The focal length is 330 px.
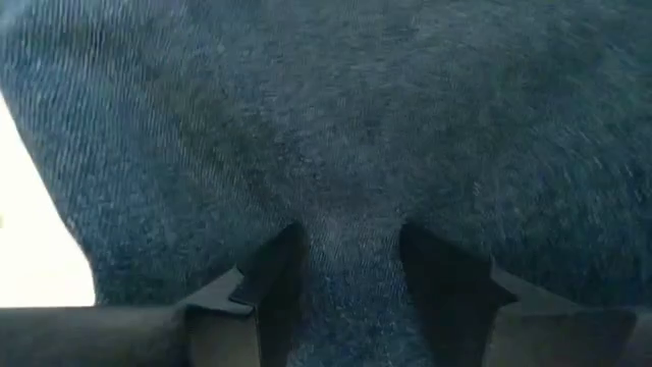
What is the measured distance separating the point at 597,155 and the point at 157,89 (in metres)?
0.145

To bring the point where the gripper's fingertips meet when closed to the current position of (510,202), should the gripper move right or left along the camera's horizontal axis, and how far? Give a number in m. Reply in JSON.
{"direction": "right", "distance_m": 0.046}

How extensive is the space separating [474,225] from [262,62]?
90mm

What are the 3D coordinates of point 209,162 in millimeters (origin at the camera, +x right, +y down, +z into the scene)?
(-40, -8, 113)

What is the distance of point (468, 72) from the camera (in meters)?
0.108

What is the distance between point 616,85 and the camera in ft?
0.326

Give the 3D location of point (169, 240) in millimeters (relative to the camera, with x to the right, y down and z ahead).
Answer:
(-53, 19, 110)

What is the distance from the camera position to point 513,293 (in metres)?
0.063

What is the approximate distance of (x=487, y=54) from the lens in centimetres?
10.8

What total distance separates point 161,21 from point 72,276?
0.321ft

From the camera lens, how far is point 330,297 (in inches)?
4.11

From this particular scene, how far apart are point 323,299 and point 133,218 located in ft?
0.227

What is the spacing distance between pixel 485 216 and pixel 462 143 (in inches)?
0.95

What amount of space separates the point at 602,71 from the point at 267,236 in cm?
11.7

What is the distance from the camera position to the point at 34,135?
0.374 ft

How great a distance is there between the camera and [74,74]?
4.62 inches

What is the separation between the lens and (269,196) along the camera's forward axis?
4.35 inches

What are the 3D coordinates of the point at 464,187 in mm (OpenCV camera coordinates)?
(44, 1, 104)

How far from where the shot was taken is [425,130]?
0.353 feet

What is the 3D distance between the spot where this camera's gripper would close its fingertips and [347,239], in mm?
5

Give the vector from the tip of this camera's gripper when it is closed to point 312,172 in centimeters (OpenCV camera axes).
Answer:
(-1.5, -2.3, 0.1)

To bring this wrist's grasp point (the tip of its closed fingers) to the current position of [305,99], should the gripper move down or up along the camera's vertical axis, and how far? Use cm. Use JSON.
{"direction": "up", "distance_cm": 4.8}
